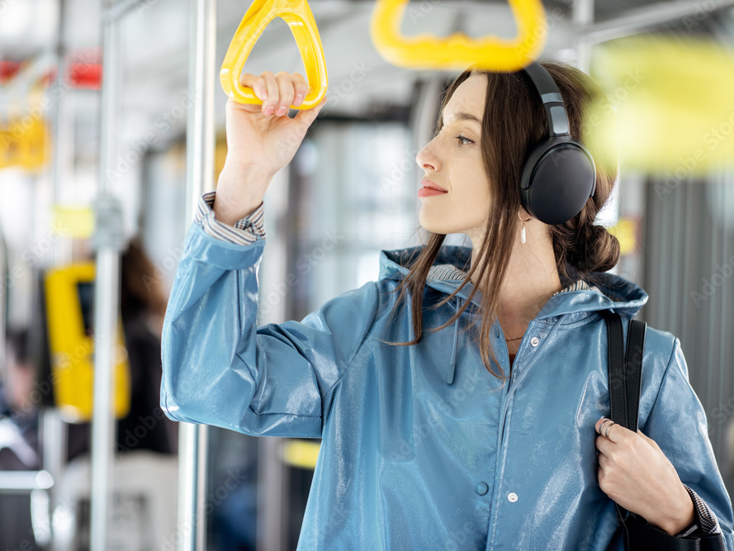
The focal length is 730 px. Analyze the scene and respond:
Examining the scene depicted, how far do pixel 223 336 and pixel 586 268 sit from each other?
75cm

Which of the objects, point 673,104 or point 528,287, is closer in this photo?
point 528,287

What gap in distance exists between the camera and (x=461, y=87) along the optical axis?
4.18 ft

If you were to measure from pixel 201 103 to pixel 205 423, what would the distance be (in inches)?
20.5

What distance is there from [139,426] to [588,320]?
8.21 feet

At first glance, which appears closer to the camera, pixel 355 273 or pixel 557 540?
pixel 557 540

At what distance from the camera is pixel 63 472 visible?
3.04m

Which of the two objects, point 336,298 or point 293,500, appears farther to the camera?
point 293,500

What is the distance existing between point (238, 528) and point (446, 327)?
2498mm

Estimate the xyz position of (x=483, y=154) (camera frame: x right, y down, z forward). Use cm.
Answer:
(19, -20, 119)

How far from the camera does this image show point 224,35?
136 inches

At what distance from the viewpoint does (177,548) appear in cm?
139

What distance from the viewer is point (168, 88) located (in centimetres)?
440

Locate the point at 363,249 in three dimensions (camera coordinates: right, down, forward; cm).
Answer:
(-2, -12, 343)

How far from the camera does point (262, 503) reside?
3.31 meters

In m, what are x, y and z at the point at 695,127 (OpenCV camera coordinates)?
(1.14, -0.51, 2.50)

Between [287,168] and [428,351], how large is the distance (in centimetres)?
226

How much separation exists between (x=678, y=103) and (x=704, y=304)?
0.79 meters

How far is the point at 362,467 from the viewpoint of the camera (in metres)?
1.18

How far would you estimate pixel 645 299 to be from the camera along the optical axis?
1.25 metres

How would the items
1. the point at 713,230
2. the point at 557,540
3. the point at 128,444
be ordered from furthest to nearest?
the point at 128,444, the point at 713,230, the point at 557,540

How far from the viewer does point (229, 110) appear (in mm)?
1016

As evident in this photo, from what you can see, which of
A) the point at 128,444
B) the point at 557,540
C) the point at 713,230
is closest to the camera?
the point at 557,540
